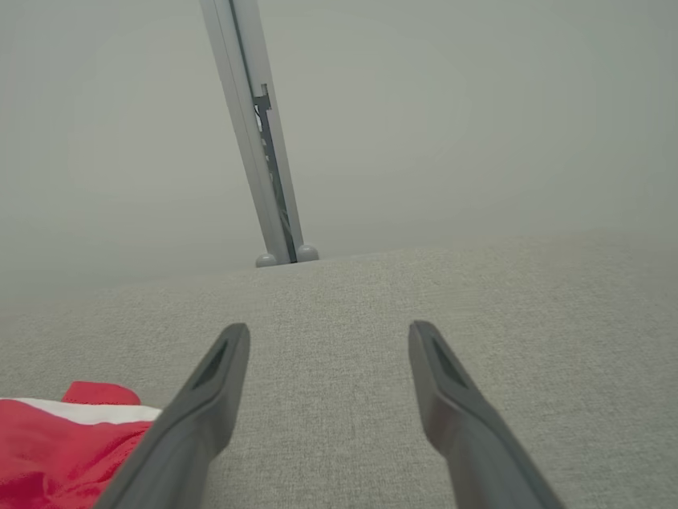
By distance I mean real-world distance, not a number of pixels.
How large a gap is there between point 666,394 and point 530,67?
1.719ft

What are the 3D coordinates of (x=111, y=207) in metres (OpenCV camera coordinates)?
(-0.380, -0.078, 0.652)

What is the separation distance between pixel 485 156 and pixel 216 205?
1.448 ft

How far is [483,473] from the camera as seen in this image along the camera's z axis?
6.2 cm

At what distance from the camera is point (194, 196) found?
65.4cm

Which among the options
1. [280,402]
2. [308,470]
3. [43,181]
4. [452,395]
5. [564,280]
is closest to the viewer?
[452,395]

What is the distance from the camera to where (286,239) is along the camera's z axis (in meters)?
0.714

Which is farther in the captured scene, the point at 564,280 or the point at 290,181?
the point at 290,181

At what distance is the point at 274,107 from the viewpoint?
0.610m

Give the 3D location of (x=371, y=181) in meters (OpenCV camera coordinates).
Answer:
(0.050, -0.118, 0.665)

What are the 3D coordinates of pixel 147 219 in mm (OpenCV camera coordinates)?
(-325, -59, 665)

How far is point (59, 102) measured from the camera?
0.578m

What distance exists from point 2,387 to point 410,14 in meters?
0.611

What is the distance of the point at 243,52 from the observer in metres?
0.579

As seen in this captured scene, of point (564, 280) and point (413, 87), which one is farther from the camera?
point (413, 87)

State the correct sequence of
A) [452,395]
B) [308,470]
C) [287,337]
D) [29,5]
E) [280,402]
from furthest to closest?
[29,5] > [287,337] > [280,402] > [308,470] > [452,395]

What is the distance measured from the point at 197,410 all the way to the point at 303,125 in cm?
59.3

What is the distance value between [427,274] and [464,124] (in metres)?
0.370

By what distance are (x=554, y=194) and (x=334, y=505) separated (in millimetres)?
664

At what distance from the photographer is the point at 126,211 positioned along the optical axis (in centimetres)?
65.6

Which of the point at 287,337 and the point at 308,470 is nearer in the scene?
the point at 308,470

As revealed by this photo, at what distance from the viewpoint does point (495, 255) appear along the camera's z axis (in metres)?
0.369

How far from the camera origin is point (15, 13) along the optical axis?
1.726 ft
